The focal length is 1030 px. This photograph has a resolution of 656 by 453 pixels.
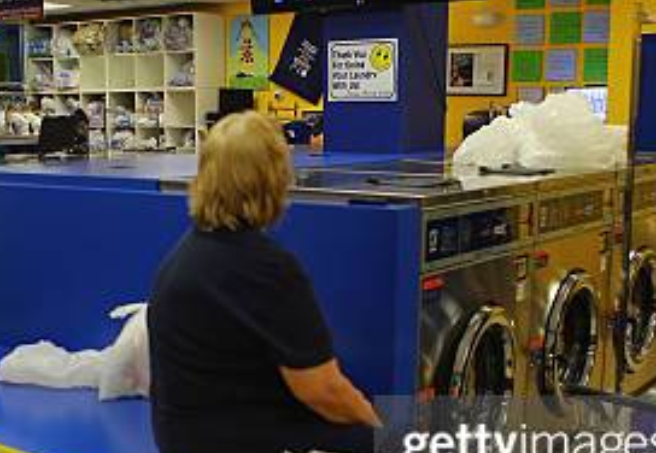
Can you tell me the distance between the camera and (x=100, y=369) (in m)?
2.86

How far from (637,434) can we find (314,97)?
2.74 meters

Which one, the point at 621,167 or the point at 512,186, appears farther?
the point at 621,167

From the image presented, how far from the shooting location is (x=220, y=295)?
2.08m

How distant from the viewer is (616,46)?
8.29 m

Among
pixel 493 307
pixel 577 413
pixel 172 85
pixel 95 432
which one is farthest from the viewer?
pixel 172 85

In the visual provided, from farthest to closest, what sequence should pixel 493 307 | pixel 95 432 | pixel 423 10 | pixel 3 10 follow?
pixel 3 10, pixel 423 10, pixel 493 307, pixel 95 432

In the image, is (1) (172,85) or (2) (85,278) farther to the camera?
(1) (172,85)

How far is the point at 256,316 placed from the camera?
2.07 metres

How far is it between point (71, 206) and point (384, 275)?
109 centimetres

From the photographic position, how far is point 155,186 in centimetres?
300

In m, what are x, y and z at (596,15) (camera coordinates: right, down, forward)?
(2.09, -1.64, 8.40)

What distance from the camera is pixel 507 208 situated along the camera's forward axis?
3076 mm

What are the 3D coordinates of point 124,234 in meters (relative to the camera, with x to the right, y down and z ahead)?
(-0.60, 0.03, 3.00)

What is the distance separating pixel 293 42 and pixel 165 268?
10.6ft

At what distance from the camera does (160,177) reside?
3.15m

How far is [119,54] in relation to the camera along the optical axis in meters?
13.8

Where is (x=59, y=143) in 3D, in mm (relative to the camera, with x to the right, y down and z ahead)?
(-1320, -408, 4985)

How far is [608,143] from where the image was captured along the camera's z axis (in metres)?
3.91

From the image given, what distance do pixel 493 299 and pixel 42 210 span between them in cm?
141

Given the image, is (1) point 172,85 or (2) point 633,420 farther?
(1) point 172,85

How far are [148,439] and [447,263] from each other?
90cm

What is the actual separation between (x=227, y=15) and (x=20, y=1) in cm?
446
